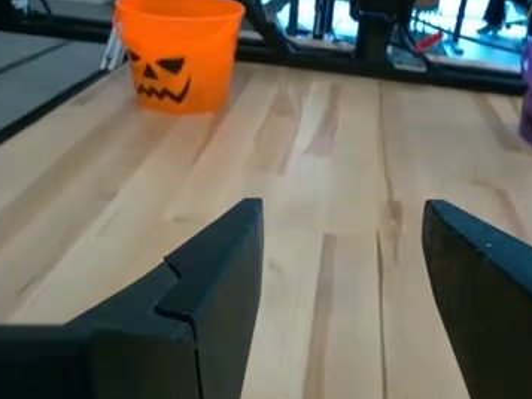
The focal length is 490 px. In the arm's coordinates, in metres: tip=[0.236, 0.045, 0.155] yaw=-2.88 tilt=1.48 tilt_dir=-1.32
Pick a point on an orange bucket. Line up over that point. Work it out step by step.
Orange bucket: pixel (179, 26)
Where the gripper would land: below the picture
Offset right in the picture ≈ -0.142 m
Offset up in the picture ≈ 0.422 m
Picture right, in the arm's axes = (cos(yaw), sin(yaw)) = (cos(-2.88), sin(-2.88)) = (-0.966, -0.259)
Picture up, in the arm's axes = (-sin(yaw), cos(yaw)) = (0.259, -0.966)
Move = offset right × picture right + offset up × picture up = -0.142 × (-0.966, -0.259) + 0.422 × (0.259, -0.966) = (0.246, -0.371) m
New position = tip + move = (0.236, 0.045) + (0.246, -0.371) = (0.482, -0.326) m
Length of the move = √(0.246² + (-0.371)²) = 0.445 m
Lined up to begin with (within 0.02 m)? 0.445 ≥ 0.02, so no
